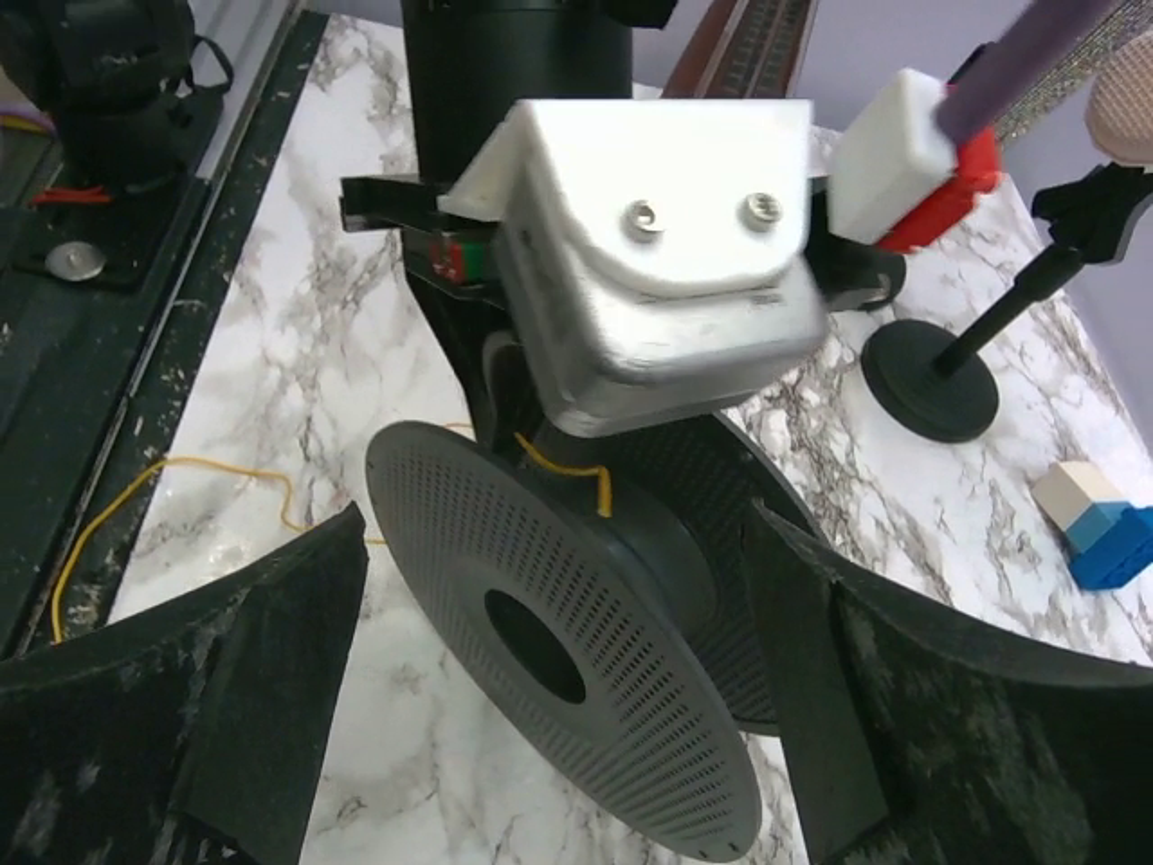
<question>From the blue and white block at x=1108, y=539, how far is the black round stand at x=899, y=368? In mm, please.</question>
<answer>about 175 mm</answer>
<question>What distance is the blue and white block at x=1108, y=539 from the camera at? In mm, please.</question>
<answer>about 460 mm</answer>
